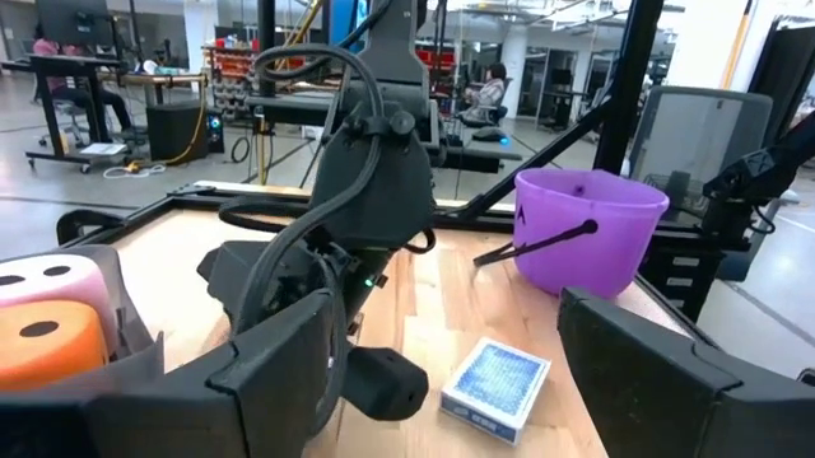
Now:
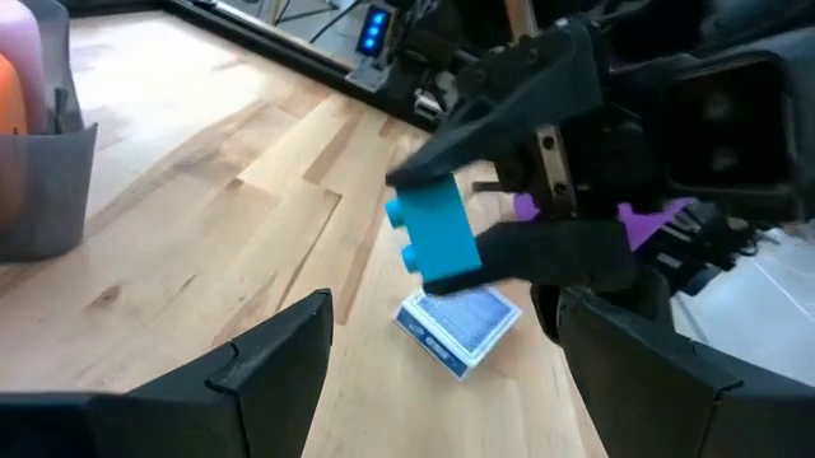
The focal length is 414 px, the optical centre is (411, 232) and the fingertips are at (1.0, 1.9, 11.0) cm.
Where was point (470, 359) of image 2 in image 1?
[516, 422]
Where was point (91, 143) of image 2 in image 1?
[161, 349]
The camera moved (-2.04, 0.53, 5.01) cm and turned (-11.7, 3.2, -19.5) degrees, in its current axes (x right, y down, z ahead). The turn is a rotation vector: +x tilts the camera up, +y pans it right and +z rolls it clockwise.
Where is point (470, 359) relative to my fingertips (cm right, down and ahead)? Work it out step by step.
Match in image 1: (516, 422)
Lens distortion: small
Without the rotation = (516, 422) rotated by (11.7, -3.2, 19.5) degrees = (435, 345)
Disparity in x = 435 - 470 = -35 px
Pixels from centre = 435 - 411 = 24 px
Depth = (focal length × move right - pixels from centre × move ahead) / disparity = (414 × (-2.04) - 24 × 5.01) / (-35) = (-844.56 - 120.24) / (-35) = -964.8 / (-35) = 27.6 cm
Right of the camera = (x - centre x) × depth / focal length = (470 - 411) × 27.6 / 414 = 3.9 cm
Down from the camera = (y - centre y) × depth / focal length = (359 - 232) × 27.6 / 414 = 8.5 cm
Offset = (right, down, depth) - fingertips = (3.9, 8.5, 27.6) - (1.0, 1.9, 11.0) = (2.9, 6.6, 16.6) cm
Between the fingers? no
